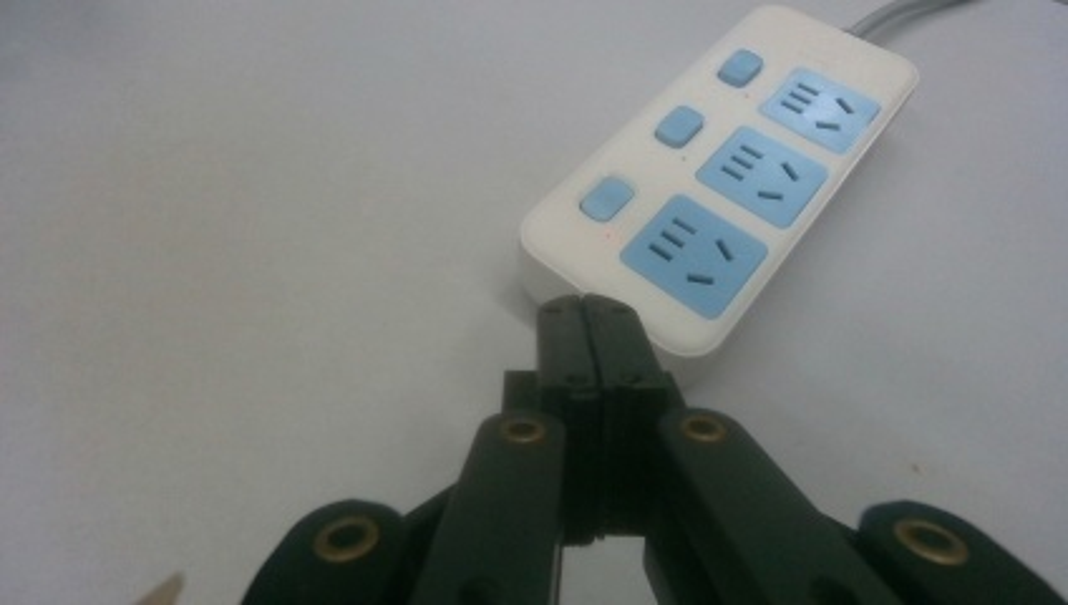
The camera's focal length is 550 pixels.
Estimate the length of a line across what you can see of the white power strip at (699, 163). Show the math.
Actual size ≈ 6.9 cm
Opposite edges: (637, 116), (798, 238)
Size in the image = √((798 - 637)² + (238 - 116)²) = 202 px
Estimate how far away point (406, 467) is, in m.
0.163
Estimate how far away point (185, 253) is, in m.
0.199
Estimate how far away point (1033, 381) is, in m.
0.178
